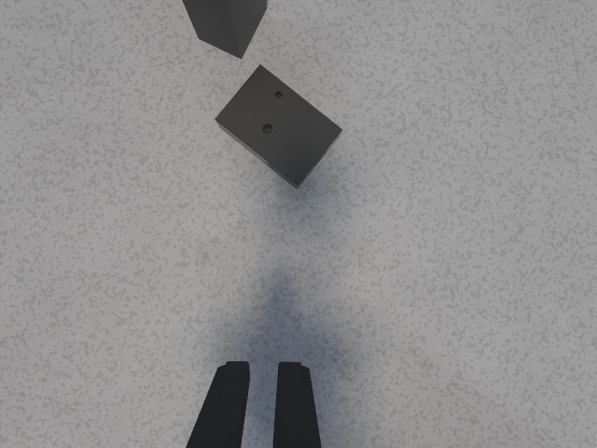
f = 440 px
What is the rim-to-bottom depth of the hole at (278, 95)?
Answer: 0.6 cm
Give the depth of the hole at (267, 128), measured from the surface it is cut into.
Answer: 0.8 cm
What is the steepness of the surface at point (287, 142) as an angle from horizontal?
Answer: 0 degrees
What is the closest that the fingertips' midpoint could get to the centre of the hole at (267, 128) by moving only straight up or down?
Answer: 10.2 cm
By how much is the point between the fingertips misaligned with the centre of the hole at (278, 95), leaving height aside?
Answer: 12.2 cm
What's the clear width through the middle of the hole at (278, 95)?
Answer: 0.4 cm
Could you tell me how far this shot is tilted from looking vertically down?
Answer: 3 degrees
